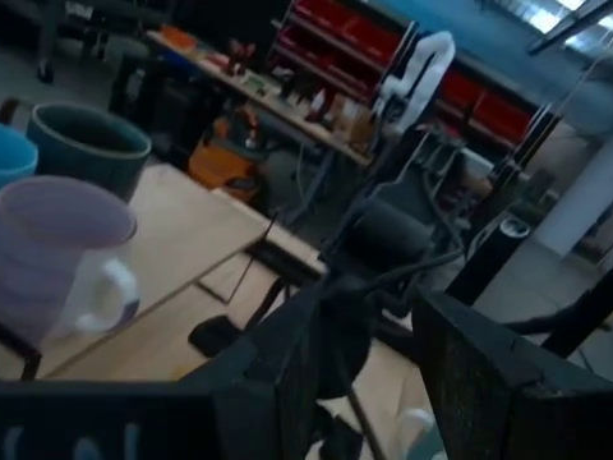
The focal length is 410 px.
[request] Which is the more faraway one, point (425, 329) or point (273, 168)?
[reply] Point (273, 168)
[request] Length of the straight line joining point (273, 168) and point (475, 180)?
[reply] 75 inches
[request] Point (286, 414) closer than 3.3 inches to the lens?
[reply] Yep
[request] What's the distance from my viewpoint to point (123, 344)?
[reply] 21 inches
[request] Roughly how far is point (425, 329) from point (439, 210) in the actual scene?
[reply] 12 inches
[request] How far is point (475, 180) from where the picture was taken?
[reply] 98 inches
[request] Give me the depth of point (439, 210).
[reply] 15 inches
[request] I'm wondering how far point (123, 344) is from point (317, 157).
[reply] 127 inches
